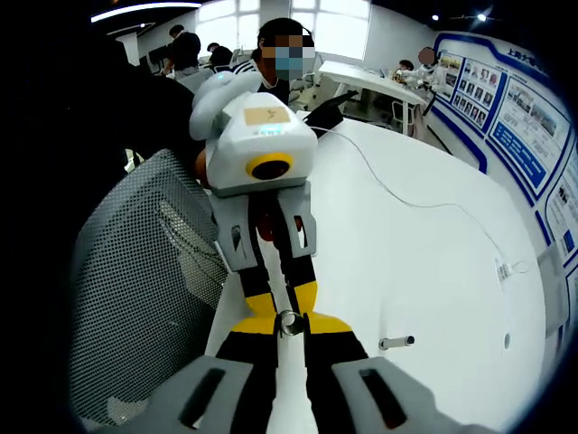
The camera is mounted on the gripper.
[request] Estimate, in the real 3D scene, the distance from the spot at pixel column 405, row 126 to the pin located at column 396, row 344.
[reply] Looks like 212.9 cm.
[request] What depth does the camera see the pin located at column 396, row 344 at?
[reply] That's 15.5 cm.
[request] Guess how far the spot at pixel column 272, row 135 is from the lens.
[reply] Its depth is about 9.9 cm.
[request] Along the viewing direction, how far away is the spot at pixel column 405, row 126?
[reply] Roughly 158.0 cm from the viewpoint.
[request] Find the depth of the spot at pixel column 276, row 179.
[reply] Roughly 13.5 cm from the viewpoint.
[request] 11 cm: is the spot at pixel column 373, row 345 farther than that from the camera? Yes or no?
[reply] Yes
